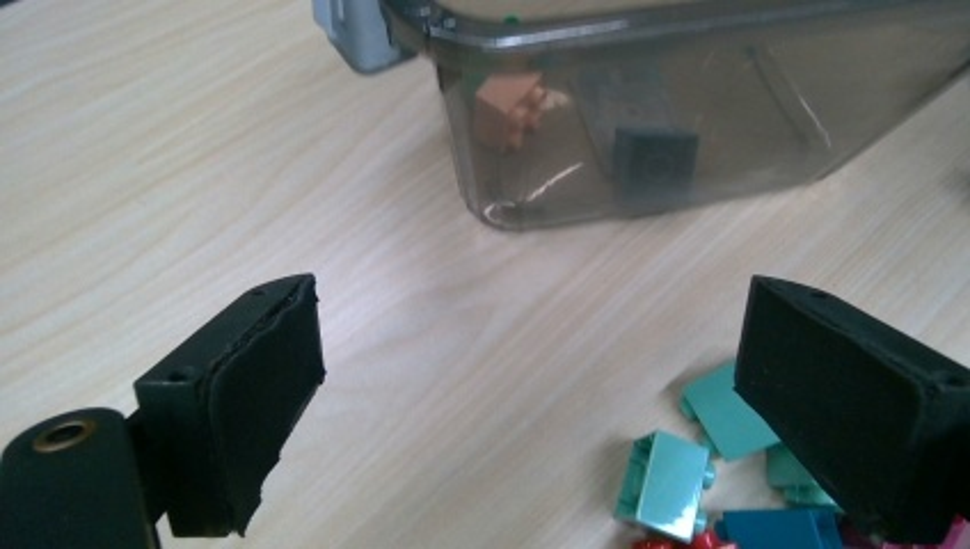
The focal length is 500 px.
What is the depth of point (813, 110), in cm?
18.1
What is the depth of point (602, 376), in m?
0.21
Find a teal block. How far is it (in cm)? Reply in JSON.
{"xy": [669, 476], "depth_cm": 16.9}
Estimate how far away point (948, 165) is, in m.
0.26
